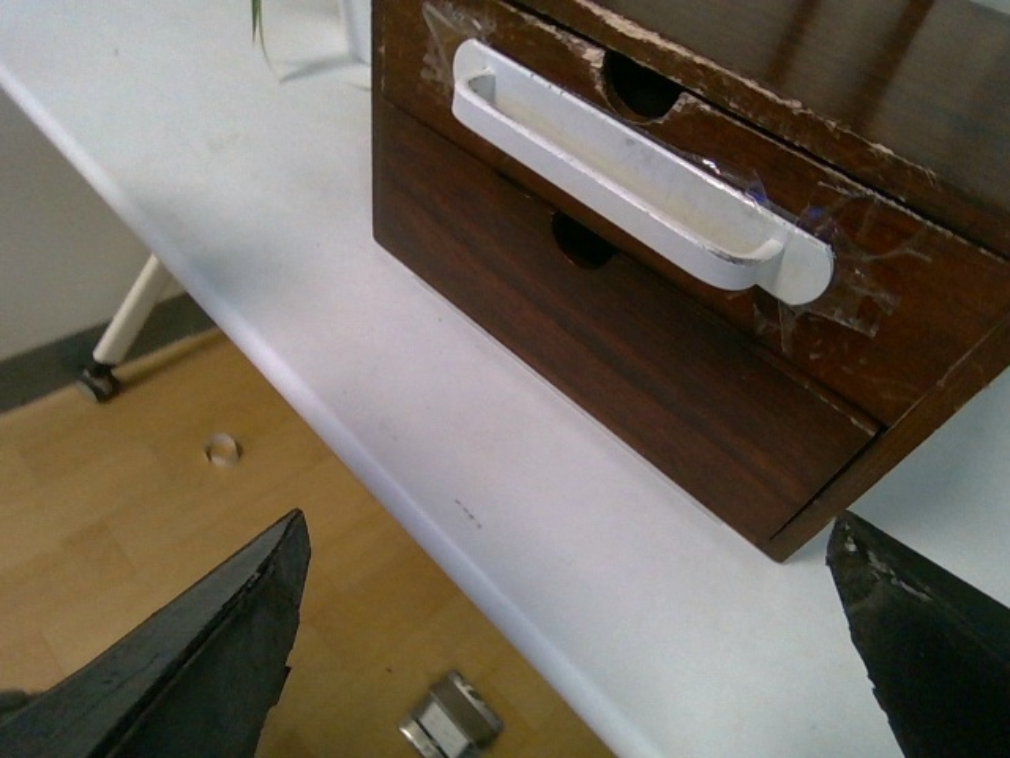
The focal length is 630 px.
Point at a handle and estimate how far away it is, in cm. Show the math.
Position in the image: (632, 174)
Opposite edges: (454, 85), (824, 291)
Span in the image = √((824 - 454)² + (291 - 85)²) = 423 px
Physical span ≈ 18.5 cm
Depth = focal length · physical span / span in the image = 630 · 18.5 / 423 = 27.6 cm
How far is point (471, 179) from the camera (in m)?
0.36
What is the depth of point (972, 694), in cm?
7.1
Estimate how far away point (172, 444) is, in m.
1.21
